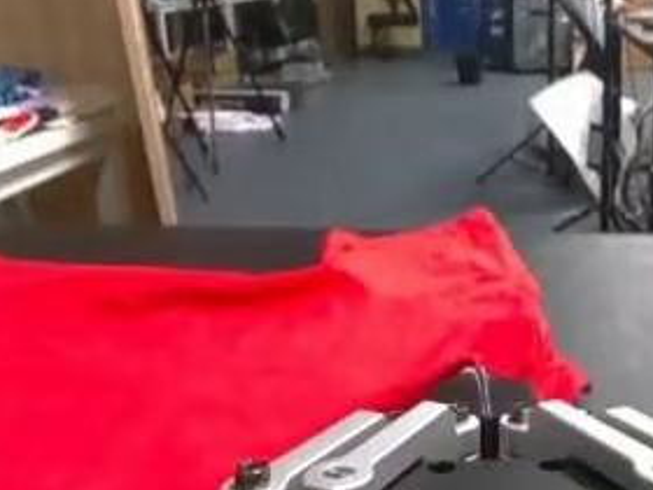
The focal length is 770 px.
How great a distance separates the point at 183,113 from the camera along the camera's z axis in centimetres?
454.0

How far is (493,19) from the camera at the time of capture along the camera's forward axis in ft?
20.350

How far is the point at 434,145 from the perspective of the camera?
4101 millimetres

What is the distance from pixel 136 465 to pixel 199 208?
10.250 ft

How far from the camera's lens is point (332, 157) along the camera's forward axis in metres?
4.034

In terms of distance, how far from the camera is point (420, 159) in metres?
3.835

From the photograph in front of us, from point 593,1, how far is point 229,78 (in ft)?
9.820

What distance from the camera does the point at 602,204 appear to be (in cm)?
223.5

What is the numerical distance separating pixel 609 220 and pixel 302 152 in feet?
7.243

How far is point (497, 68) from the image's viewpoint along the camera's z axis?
612.2cm

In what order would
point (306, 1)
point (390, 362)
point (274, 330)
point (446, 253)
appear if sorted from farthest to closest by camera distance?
point (306, 1) > point (446, 253) > point (274, 330) > point (390, 362)

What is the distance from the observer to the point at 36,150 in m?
1.129

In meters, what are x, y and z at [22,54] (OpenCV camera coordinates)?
(-0.584, -0.373, 1.581)

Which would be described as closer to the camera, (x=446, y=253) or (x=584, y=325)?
(x=584, y=325)

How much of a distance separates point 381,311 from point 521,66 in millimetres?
5853

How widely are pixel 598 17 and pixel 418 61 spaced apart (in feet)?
11.539

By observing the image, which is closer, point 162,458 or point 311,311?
point 162,458

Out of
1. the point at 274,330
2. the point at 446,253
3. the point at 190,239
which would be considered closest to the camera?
the point at 274,330

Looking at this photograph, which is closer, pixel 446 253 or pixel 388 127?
pixel 446 253

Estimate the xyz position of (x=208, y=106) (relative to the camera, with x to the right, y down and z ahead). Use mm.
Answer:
(-666, -814, 4599)

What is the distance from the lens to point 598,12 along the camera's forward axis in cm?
346.9

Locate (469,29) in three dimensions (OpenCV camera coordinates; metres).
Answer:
(1.318, -1.972, 6.831)

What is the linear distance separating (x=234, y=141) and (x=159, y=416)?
420.7 cm
